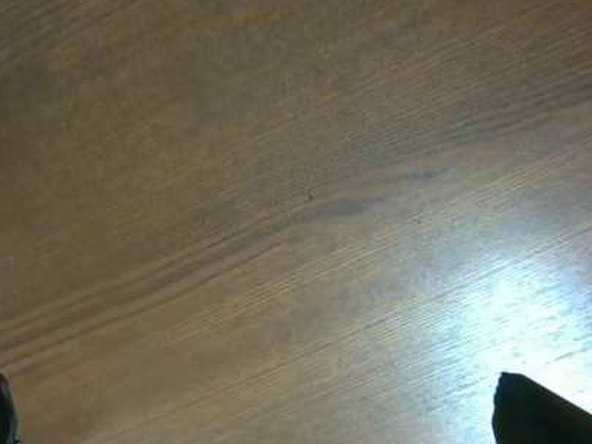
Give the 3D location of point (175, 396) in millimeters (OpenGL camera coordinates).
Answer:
(-80, -116, -305)

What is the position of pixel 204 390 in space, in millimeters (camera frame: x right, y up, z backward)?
(-61, -112, -307)

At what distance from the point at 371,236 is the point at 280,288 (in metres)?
0.07

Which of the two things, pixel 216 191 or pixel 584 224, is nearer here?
pixel 216 191

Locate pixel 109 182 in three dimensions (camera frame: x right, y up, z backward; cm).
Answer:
(-11.6, 2.4, -28.2)

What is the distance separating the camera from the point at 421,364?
12.66 inches

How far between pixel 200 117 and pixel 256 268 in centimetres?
10.0

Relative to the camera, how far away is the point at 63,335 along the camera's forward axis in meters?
0.29

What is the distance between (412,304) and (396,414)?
76 millimetres

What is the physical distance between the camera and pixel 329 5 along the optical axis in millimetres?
285

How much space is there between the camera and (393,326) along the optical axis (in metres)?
0.32

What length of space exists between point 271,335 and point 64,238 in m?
0.15

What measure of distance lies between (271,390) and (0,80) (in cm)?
25.9

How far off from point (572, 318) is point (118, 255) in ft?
0.98

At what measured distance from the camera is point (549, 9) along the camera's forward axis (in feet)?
0.99

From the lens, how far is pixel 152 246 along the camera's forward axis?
0.29 m

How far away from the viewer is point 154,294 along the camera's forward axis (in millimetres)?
294

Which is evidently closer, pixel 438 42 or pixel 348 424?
pixel 438 42

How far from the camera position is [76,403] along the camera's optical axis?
29.7cm

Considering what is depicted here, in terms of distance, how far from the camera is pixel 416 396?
0.32m
